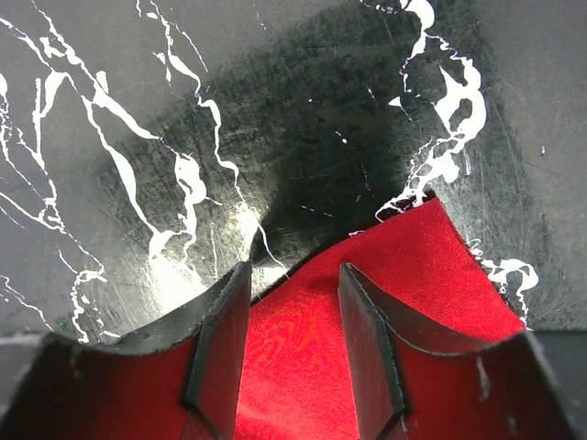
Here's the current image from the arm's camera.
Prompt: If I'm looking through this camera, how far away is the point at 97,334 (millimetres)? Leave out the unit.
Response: 184

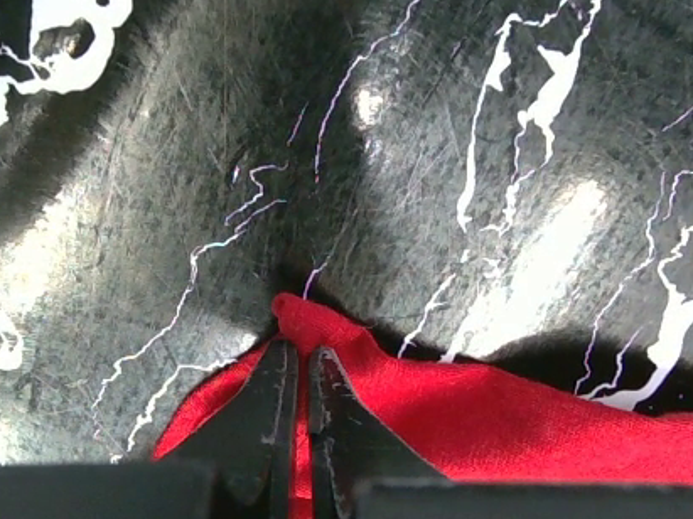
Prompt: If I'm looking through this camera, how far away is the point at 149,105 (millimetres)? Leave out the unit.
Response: 125

